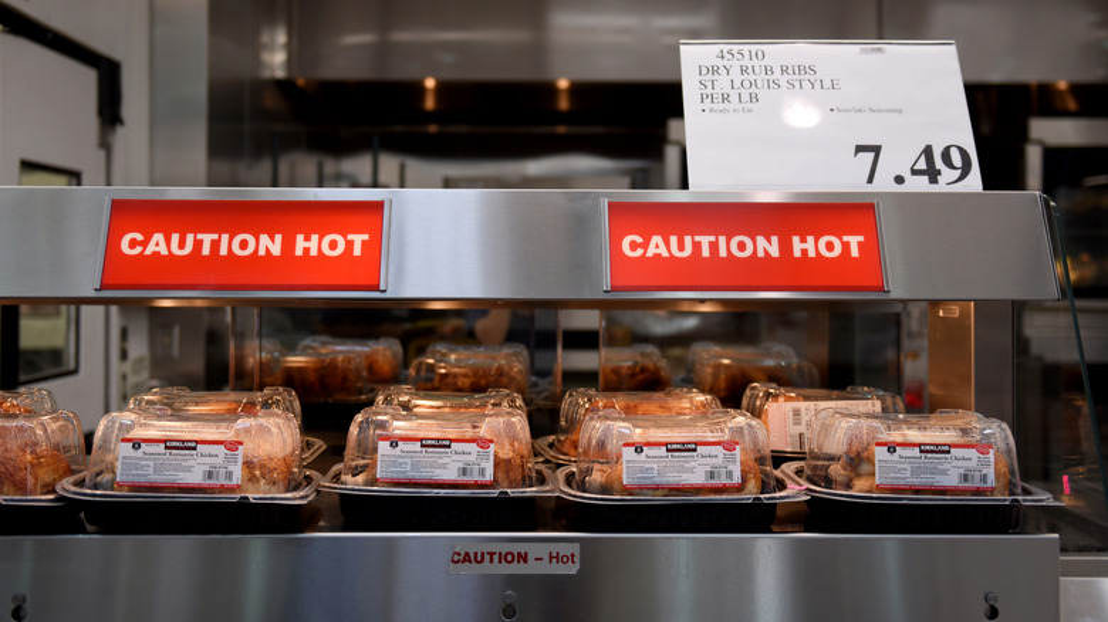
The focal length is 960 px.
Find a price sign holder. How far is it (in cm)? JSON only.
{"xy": [826, 115], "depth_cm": 96.6}
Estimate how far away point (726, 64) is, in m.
0.988
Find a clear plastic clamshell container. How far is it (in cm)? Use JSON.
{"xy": [195, 452], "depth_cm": 87.5}
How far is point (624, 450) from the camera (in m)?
0.896
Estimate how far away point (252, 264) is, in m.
0.841
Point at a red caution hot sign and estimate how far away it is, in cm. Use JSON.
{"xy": [245, 244], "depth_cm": 84.7}
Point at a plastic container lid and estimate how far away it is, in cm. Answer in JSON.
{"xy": [912, 455], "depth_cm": 90.7}
